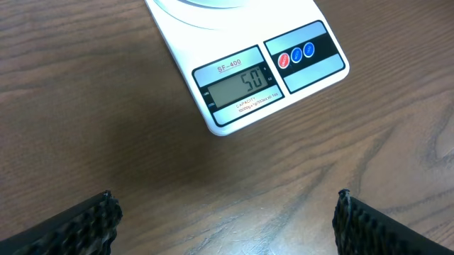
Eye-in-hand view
I'd like to know the vertical offset, gripper frame, from my fingers' line to the scale at (247, 78). Measure in millimeters.
Answer:
That's 22 mm up, gripper frame.
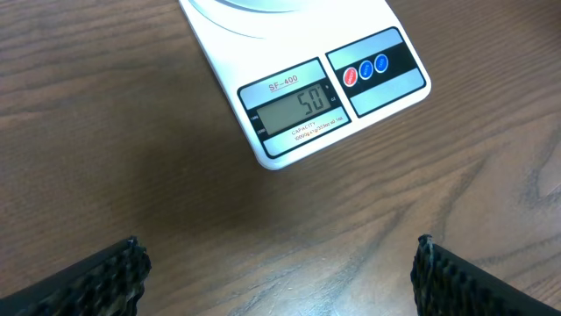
I'd like to know the vertical offset, gripper frame, from my fingers' line to the buttons at (365, 68). Measure in millimeters.
Answer:
That's 39 mm up, gripper frame.
